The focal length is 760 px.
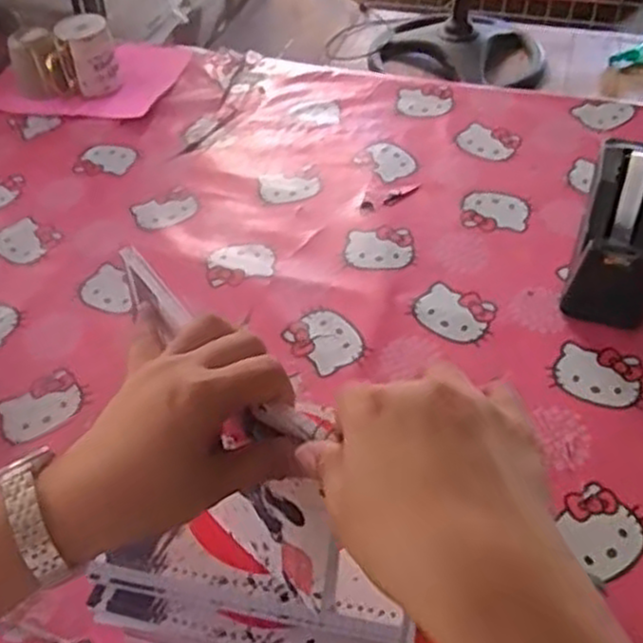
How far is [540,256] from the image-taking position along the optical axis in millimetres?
855

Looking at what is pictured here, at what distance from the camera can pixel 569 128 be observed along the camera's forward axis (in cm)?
101.6

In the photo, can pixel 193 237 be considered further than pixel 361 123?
No

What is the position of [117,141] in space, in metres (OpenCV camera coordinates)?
(-0.280, -0.246, 1.027)

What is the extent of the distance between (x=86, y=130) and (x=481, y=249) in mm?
570

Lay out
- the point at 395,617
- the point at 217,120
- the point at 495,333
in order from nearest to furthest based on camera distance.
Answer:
the point at 395,617, the point at 495,333, the point at 217,120

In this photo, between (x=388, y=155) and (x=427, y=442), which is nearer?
(x=427, y=442)

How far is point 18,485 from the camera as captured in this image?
0.338 meters

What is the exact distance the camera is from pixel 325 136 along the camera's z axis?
1031 millimetres

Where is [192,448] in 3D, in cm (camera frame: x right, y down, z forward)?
(-5.8, 5.7, 34.0)

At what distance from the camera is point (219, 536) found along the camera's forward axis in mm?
473

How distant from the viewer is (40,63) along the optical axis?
1.077 m

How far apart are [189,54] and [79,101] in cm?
19.1

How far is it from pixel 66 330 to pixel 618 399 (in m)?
0.559

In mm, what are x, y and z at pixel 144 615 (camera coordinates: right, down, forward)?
(-109, 182, 466)

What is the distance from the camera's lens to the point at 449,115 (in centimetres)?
103.9

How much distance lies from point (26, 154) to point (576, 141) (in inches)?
28.69

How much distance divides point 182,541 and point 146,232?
513mm

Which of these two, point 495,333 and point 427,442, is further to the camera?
point 495,333

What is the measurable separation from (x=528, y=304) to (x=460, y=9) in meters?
1.148

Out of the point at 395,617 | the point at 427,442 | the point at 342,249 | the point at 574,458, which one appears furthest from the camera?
the point at 342,249

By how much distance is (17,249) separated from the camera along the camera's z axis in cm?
87.6

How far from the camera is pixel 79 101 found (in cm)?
108.9
